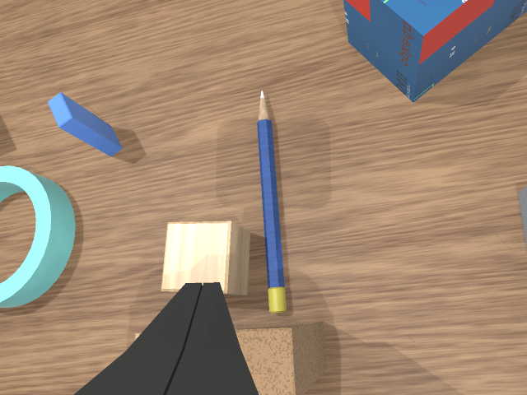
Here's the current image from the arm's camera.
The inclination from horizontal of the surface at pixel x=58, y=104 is 0 degrees.
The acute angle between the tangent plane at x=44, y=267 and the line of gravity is 0 degrees.
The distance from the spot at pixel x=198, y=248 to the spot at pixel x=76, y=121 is 5 inches.
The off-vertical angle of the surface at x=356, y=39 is 0 degrees.
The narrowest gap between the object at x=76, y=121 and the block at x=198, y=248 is 4 inches.
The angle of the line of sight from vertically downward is 21 degrees.
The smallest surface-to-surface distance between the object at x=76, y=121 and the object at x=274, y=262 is 4 inches.
